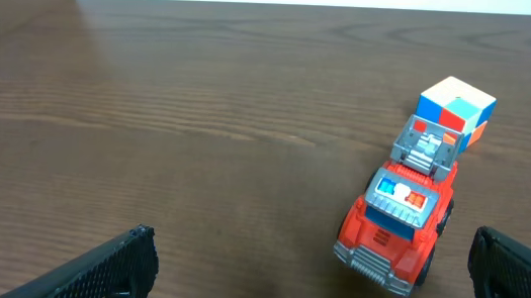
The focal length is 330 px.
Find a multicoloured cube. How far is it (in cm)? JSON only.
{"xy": [454, 104], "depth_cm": 29.4}
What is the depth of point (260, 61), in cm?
45.0
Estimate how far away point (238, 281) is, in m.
0.23
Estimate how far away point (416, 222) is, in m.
0.19
